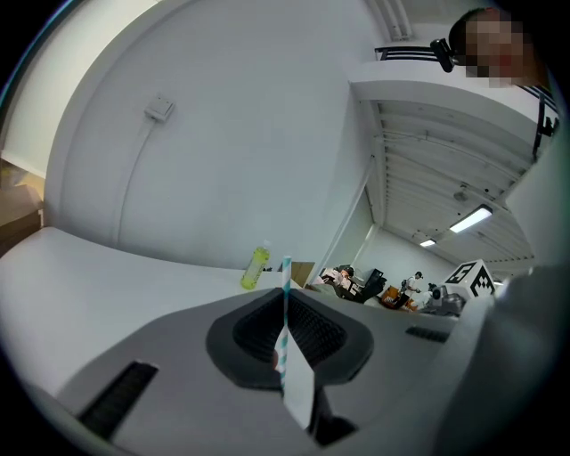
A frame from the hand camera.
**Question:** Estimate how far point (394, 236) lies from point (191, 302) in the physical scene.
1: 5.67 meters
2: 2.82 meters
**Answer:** 1: 5.67 meters

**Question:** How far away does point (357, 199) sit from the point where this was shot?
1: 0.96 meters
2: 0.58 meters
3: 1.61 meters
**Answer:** 3: 1.61 meters

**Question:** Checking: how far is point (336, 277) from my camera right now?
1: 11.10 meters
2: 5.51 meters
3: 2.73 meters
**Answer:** 3: 2.73 meters

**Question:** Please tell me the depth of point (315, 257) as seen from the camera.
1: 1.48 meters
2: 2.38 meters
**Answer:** 1: 1.48 meters

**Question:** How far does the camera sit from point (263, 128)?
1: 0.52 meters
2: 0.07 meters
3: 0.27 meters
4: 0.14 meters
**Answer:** 1: 0.52 meters

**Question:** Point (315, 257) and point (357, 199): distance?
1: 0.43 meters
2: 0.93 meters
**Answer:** 2: 0.93 meters

